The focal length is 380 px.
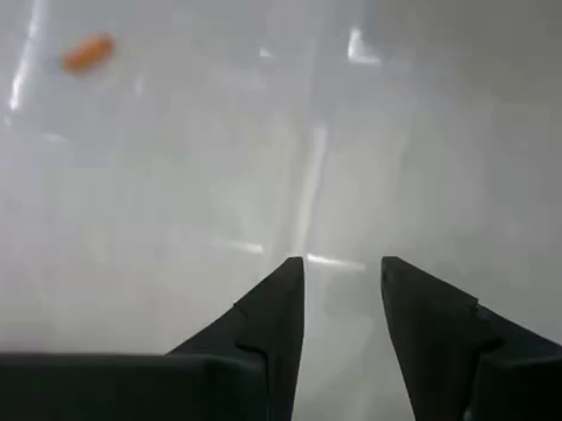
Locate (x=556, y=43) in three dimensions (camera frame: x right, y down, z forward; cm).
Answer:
(19.4, -11.7, 25.3)

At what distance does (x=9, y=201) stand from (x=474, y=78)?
1.324ft

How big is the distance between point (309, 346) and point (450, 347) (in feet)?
0.712

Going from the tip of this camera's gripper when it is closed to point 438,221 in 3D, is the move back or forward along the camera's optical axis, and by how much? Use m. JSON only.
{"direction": "forward", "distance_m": 0.148}

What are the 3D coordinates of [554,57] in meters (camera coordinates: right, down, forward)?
(0.191, -0.107, 0.252)

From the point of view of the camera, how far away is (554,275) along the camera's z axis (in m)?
0.232

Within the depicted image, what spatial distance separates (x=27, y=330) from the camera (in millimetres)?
332

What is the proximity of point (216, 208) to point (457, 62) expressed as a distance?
0.212 m

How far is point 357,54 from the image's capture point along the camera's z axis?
290 mm

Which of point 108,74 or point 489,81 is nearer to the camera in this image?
point 489,81

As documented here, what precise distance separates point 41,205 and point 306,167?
0.783 ft

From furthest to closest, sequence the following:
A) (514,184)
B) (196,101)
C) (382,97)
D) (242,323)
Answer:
(196,101) → (382,97) → (514,184) → (242,323)

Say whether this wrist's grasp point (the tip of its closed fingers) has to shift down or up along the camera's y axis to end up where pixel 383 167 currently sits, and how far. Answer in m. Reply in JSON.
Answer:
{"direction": "up", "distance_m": 0.051}

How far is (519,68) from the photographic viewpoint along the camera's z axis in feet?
0.843

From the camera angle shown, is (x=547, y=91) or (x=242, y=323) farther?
(x=547, y=91)

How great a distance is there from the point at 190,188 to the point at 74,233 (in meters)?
0.112

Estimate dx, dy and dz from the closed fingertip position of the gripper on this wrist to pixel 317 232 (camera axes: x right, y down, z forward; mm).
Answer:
(10, -4, 170)

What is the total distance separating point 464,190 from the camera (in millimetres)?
255

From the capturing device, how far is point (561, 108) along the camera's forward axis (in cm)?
24.6

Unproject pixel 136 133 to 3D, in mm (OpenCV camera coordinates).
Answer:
(-122, -65, 332)

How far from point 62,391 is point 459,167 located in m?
0.270

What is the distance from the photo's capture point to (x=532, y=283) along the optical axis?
0.235 metres

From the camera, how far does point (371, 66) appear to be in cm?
28.6

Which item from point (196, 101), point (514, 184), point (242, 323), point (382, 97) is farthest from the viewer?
point (196, 101)

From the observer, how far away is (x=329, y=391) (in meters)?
0.260

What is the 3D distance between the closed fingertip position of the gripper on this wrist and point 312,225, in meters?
0.172
